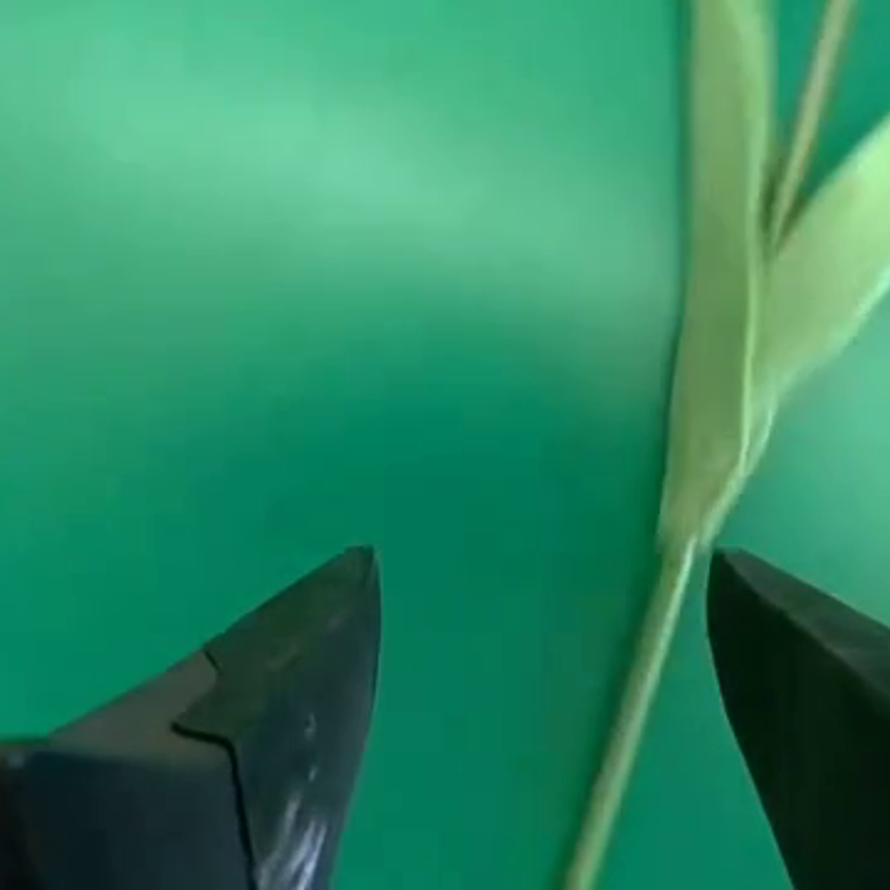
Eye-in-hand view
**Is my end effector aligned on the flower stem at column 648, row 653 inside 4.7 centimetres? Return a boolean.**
true

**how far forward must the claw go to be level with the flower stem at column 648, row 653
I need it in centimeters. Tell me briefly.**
Looks like 2.1 centimetres.

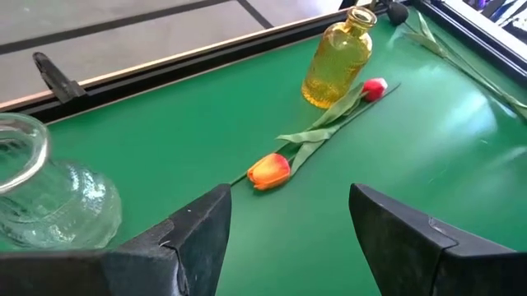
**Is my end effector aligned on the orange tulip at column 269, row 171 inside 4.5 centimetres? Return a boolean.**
false

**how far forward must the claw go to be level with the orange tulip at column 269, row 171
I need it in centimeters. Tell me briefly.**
Looks like 16.4 centimetres.

